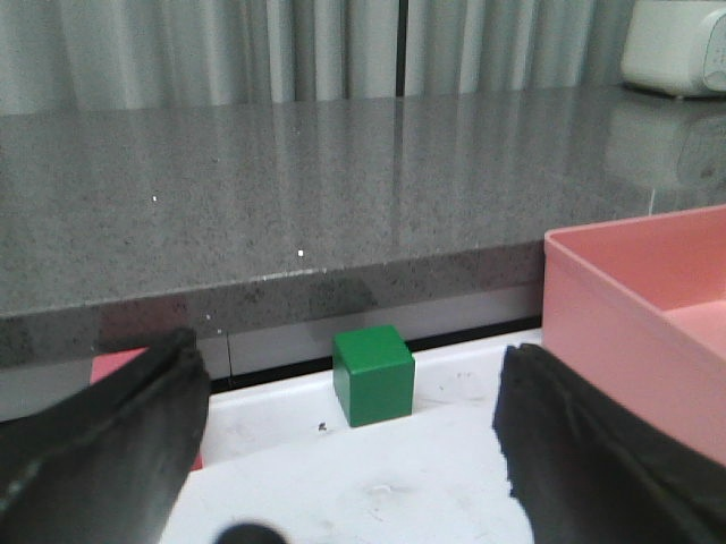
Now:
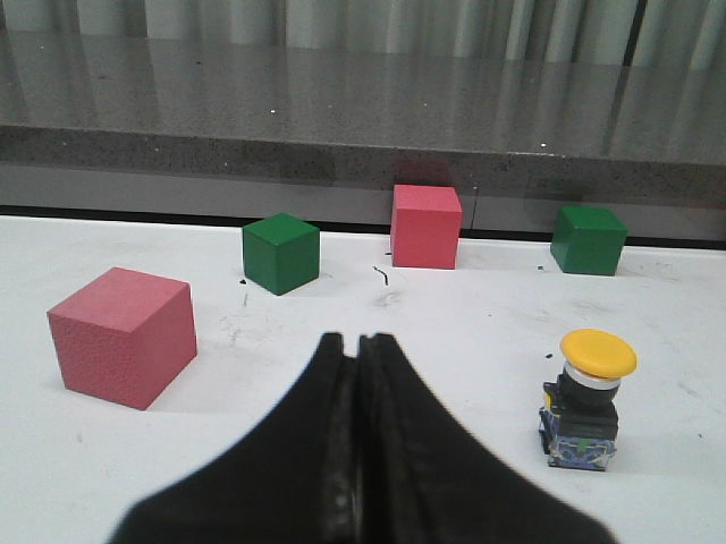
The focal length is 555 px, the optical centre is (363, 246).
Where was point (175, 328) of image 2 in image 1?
out of view
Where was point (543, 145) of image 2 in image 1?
[301, 254]
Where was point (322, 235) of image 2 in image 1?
out of view
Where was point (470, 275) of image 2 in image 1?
[224, 475]
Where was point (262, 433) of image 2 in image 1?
on the gripper
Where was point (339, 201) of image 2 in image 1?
[16, 390]
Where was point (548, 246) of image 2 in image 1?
[330, 379]
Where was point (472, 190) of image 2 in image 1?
[217, 334]
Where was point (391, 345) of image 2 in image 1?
on the gripper
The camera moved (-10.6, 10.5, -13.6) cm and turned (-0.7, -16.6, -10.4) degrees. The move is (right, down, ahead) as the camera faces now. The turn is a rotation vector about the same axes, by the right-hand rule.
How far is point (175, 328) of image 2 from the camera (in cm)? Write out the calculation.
Same point in image 1: out of view, so can't triangulate
Depth ≈ 35.6 cm
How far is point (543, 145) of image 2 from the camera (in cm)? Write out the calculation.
Same point in image 1: (301, 254)
Lens distortion: small
With the camera's turn undone = (301, 254) rotated by (0.7, 16.6, 10.4) degrees = (462, 251)
Parallax in y = 251 - 145 = 106 px
Pixels from centre = 251 - 246 = 5 px
Depth = (focal length · move down - pixels from centre · move ahead) / parallax = (555 · 10.5 - 5 · (-13.6)) / 106 = (5827.5 - (-68)) / 106 = 5895.5 / 106 = 55.6 cm
